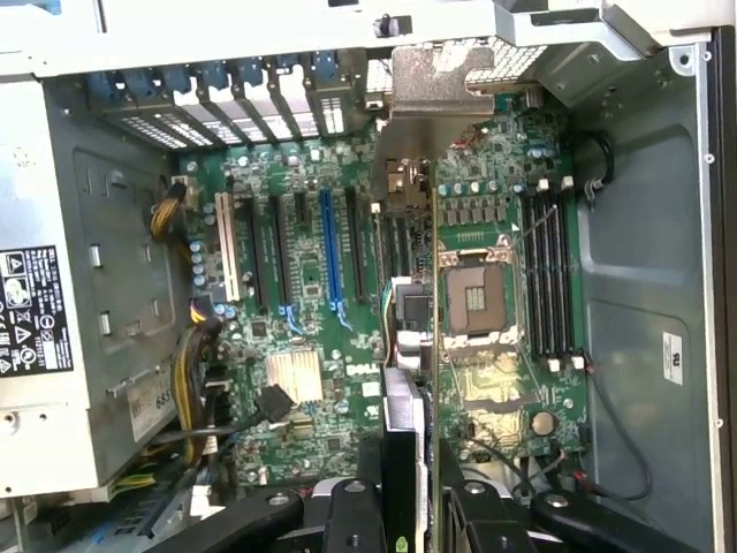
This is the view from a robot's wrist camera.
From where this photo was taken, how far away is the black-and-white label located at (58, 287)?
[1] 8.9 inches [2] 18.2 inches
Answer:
[1]
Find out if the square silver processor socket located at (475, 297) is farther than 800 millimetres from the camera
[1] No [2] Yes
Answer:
[1]
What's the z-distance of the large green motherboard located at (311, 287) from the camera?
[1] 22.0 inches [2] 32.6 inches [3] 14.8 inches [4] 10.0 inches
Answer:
[3]
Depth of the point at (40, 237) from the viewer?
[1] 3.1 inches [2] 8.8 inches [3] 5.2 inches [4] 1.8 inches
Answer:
[2]
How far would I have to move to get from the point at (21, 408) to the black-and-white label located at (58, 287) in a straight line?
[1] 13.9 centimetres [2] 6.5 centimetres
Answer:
[2]
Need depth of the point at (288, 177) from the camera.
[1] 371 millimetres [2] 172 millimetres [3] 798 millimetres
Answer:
[1]
